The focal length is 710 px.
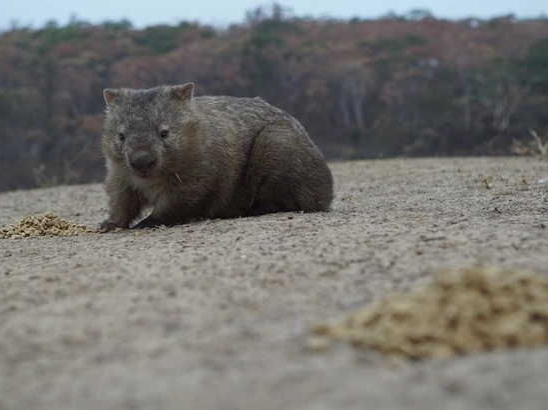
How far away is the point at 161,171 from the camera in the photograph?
200 inches

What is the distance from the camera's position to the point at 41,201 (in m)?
8.29

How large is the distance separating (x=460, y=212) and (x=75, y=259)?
2461 millimetres

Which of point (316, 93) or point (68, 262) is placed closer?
point (68, 262)

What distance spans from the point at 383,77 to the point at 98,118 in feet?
27.5

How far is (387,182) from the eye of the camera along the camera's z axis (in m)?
7.54

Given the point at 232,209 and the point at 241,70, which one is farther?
the point at 241,70

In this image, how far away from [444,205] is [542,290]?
9.38ft

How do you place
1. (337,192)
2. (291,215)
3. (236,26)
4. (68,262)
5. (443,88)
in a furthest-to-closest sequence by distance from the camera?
(236,26) → (443,88) → (337,192) → (291,215) → (68,262)

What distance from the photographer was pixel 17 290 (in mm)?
3138

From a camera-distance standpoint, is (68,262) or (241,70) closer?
(68,262)

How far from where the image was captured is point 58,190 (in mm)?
9570

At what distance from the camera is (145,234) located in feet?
15.5

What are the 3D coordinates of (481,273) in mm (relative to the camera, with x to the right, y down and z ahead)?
(699, 231, 2397)

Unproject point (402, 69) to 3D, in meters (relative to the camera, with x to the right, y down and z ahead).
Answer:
(3.82, -4.04, 21.12)

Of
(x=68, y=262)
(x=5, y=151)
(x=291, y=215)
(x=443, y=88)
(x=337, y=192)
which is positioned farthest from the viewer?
(x=443, y=88)

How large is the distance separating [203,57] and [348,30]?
303 inches

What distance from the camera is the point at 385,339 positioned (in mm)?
2211

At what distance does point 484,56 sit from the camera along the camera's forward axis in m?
21.6

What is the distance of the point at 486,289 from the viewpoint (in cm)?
235

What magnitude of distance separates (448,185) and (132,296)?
4389mm

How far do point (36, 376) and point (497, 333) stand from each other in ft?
4.68

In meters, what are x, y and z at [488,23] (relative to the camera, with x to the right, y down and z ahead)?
(8.49, -7.21, 28.19)
